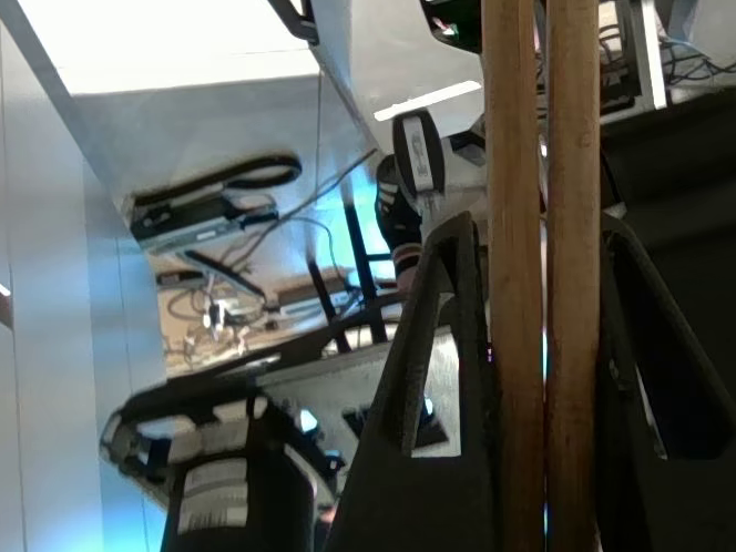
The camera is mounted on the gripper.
Prompt: point (193, 67) vs point (404, 51), which is further away
Response: Point (193, 67)

Prompt: Distance from point (162, 118) to point (193, 67)? Roughly is fine.
Response: 13 cm

Prompt: What's the distance from my viewpoint to point (724, 139)? Roughly is fine.
Response: 40 cm

Prompt: Point (162, 118) vs point (196, 412): is the first one farther from the camera?
Response: Yes

Prompt: Of point (346, 394) and point (388, 0), which one is farther from the camera?
Response: Point (388, 0)

